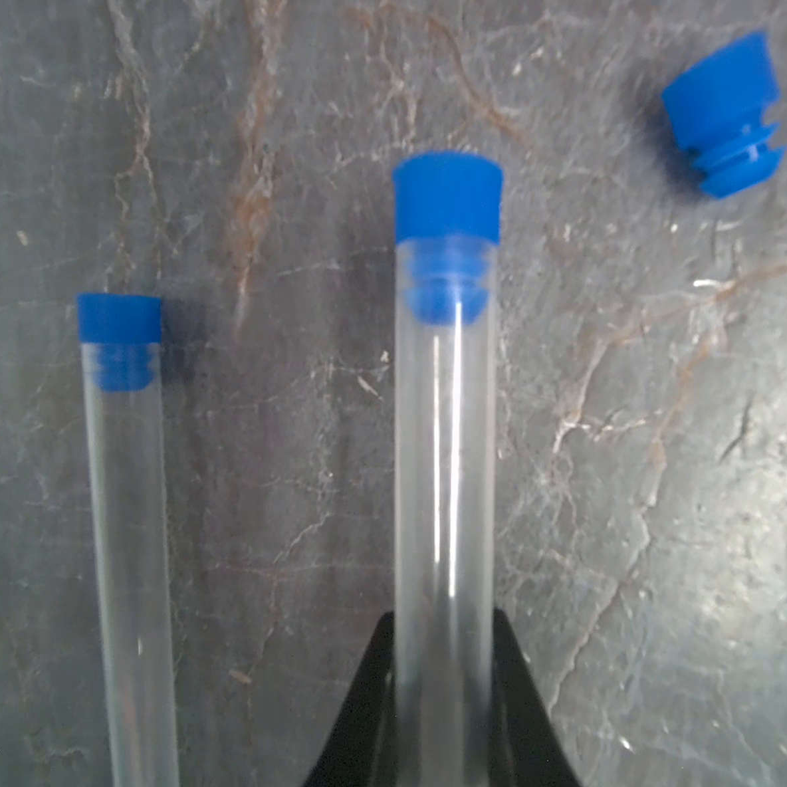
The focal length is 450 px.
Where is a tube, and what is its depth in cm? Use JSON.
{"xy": [120, 334], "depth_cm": 10.0}
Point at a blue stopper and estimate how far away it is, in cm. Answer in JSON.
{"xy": [723, 92], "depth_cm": 7.4}
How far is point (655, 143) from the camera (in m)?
0.086
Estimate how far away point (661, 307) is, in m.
0.088
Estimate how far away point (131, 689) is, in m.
0.114
